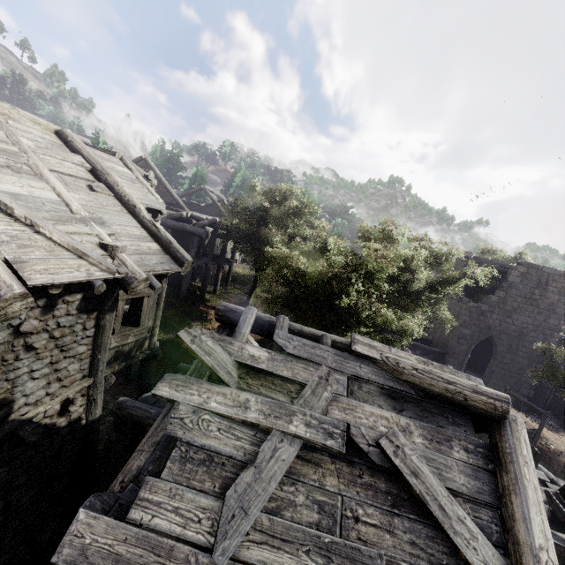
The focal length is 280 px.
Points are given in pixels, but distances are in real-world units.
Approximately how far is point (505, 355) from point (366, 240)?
49.0 ft

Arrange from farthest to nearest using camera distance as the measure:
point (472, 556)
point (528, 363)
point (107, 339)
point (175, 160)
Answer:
point (175, 160), point (528, 363), point (107, 339), point (472, 556)

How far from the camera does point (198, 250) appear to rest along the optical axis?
77.2 ft

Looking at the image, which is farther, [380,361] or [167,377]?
[380,361]

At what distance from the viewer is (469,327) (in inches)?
825

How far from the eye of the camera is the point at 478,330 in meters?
20.8

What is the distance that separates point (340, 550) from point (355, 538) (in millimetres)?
272

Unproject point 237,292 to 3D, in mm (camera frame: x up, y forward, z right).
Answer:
(-880, 24484, -3864)

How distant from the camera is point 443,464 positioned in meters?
3.70

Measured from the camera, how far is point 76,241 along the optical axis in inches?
229

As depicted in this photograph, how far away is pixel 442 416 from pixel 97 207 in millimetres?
9007

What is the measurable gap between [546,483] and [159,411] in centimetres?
1089

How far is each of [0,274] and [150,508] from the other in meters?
3.76

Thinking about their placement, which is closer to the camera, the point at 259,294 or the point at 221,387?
the point at 221,387

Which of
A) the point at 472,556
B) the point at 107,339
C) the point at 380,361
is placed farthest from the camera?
the point at 107,339

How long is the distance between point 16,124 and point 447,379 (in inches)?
462

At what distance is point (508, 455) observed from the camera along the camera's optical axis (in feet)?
12.4

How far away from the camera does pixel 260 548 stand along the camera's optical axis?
2.72m

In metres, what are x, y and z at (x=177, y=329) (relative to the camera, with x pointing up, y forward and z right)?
(-2.76, 16.50, -6.16)

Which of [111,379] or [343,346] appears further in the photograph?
[111,379]

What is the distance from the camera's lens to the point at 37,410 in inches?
219

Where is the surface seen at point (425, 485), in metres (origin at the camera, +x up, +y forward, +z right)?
(-2.43, 3.37, 1.71)

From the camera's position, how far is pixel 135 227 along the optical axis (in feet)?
26.9
